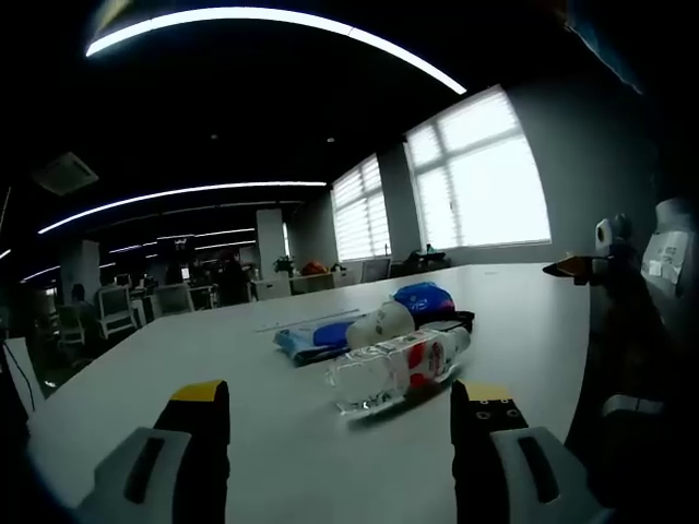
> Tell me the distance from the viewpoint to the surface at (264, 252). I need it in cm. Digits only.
539.8
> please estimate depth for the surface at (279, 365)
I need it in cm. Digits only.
32.4
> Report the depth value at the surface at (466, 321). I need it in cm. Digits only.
38.5
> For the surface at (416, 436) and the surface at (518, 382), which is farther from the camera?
surface at (518, 382)
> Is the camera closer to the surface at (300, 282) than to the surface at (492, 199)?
no
